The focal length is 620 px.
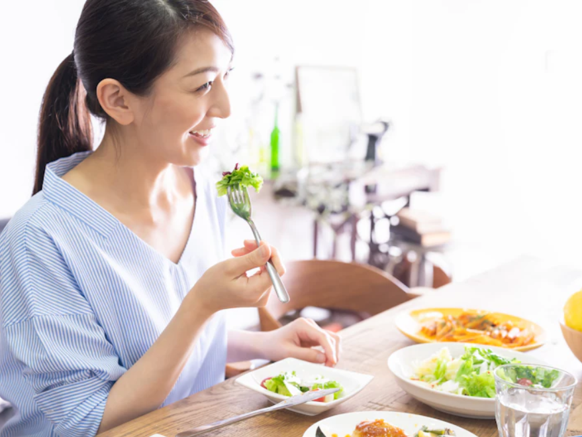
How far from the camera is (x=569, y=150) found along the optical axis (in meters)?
4.89

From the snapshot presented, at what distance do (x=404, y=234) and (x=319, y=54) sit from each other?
123cm

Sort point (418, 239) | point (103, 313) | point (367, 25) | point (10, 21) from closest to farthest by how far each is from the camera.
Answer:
point (103, 313) → point (10, 21) → point (418, 239) → point (367, 25)

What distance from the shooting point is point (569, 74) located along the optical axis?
4.76m

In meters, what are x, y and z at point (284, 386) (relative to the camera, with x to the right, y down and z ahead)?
(-0.01, 0.27, 1.00)

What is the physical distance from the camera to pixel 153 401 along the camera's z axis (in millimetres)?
1079

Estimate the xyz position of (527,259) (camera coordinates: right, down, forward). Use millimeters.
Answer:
(792, 137, 2077)

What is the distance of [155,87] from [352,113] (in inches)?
117

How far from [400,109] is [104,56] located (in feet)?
13.5

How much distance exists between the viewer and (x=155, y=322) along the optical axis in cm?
121

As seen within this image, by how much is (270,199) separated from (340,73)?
1036mm

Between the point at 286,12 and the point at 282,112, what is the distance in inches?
22.2

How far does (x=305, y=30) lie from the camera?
3.72m

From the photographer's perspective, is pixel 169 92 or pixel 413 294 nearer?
pixel 169 92

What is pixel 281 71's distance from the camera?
3495 mm

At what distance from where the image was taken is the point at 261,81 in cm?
335

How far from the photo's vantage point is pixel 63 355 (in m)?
1.02

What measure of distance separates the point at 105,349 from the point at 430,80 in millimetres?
4511

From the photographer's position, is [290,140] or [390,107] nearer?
[290,140]

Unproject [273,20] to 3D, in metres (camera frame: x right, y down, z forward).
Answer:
(-0.10, -1.09, 3.44)

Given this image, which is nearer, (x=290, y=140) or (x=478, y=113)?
(x=290, y=140)

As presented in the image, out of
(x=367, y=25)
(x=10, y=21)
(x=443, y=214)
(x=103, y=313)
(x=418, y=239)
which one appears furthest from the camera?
(x=443, y=214)

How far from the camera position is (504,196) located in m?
5.12
